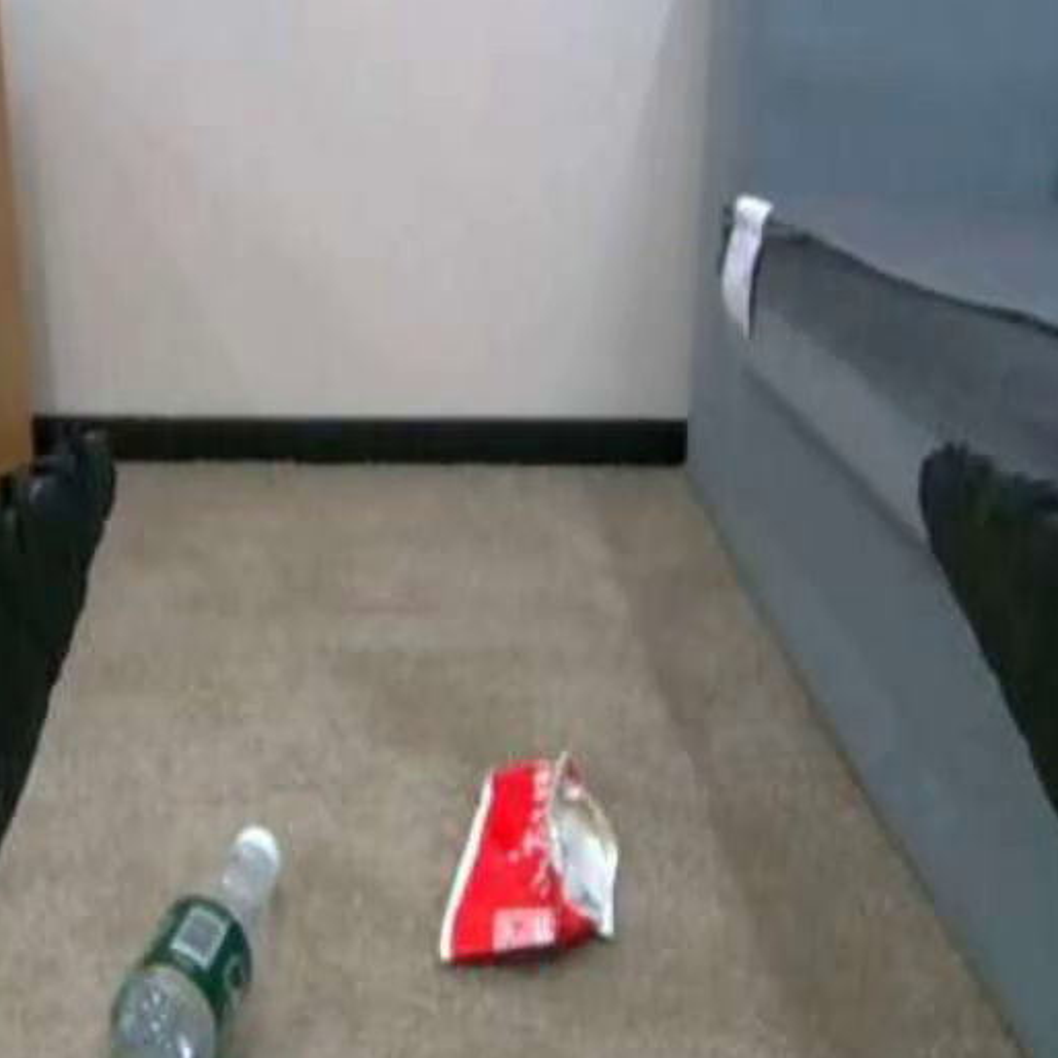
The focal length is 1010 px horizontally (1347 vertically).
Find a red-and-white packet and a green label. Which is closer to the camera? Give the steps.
Red-and-white packet: pixel (532, 861), depth ≈ 66.7 cm
Green label: pixel (192, 972), depth ≈ 51.0 cm
Comparison: 51.0 < 66.7
Answer: green label
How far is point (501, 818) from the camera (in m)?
0.71
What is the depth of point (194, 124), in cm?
123.4
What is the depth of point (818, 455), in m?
0.83
